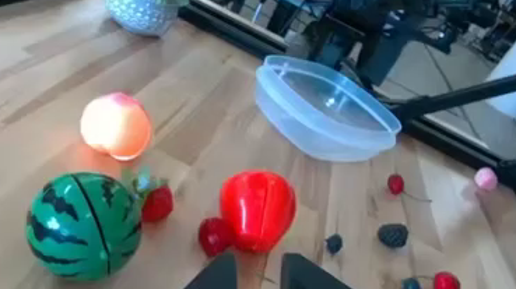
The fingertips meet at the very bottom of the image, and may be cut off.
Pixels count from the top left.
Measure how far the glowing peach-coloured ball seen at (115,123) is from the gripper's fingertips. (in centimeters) 25.7 centimetres
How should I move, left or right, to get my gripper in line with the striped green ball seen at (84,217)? left
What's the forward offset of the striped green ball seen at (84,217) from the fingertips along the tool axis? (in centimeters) 11.4 centimetres
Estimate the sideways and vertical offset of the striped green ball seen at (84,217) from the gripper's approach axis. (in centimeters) left by 8.1 centimetres / down by 3.1 centimetres
